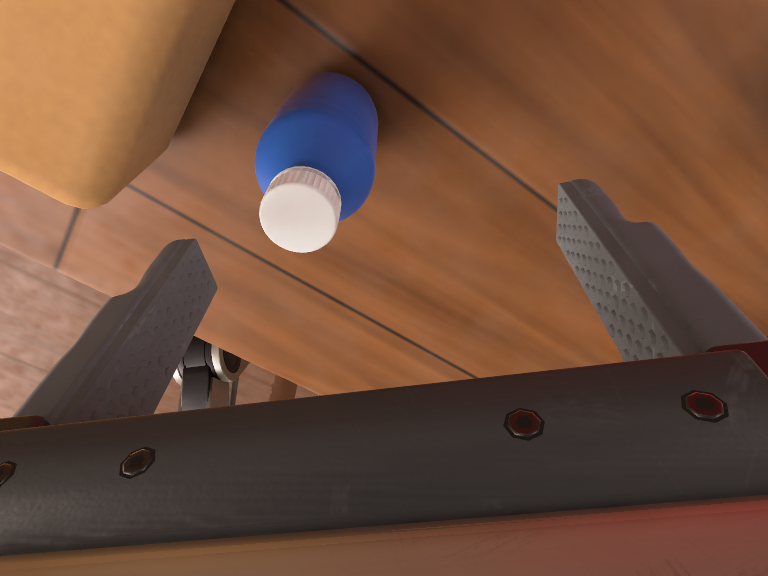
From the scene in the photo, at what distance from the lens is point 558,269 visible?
0.324 m

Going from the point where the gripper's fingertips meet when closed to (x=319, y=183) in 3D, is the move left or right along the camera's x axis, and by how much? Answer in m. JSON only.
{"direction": "left", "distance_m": 0.020}

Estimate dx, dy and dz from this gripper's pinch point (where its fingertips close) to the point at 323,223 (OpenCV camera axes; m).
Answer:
(-0.019, -0.007, 0.019)

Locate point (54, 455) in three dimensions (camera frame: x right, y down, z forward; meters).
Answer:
(-0.046, 0.023, 0.068)

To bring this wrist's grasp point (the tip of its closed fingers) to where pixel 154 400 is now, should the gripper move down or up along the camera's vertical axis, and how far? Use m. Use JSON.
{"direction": "down", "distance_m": 0.043}

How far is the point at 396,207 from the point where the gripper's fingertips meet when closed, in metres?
0.151

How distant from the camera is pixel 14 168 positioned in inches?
7.61

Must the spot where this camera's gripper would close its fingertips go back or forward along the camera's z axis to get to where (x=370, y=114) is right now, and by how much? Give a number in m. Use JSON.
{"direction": "forward", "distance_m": 0.083}

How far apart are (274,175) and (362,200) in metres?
0.039

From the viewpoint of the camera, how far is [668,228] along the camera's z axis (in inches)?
12.02

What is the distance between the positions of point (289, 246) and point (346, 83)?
108 mm

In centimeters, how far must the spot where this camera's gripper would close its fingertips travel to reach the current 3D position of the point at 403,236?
16.0

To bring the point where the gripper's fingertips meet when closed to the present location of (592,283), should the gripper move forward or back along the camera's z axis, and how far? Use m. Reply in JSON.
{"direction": "back", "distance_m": 0.031}

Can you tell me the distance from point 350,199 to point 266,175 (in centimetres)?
3.6

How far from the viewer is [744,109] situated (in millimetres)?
263

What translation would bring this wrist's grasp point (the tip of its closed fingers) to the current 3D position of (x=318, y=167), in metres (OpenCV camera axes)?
(-0.022, -0.031, 0.033)

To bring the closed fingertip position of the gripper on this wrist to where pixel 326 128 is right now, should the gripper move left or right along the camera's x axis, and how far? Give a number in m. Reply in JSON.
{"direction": "left", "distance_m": 0.020}

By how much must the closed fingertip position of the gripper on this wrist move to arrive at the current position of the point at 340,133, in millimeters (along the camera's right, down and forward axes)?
(-15, -46, 40)

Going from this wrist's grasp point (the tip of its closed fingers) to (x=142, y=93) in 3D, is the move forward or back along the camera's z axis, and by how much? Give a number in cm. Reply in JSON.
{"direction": "forward", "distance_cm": 3.0}

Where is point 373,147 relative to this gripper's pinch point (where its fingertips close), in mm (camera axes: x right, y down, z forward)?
(-2, -47, 61)
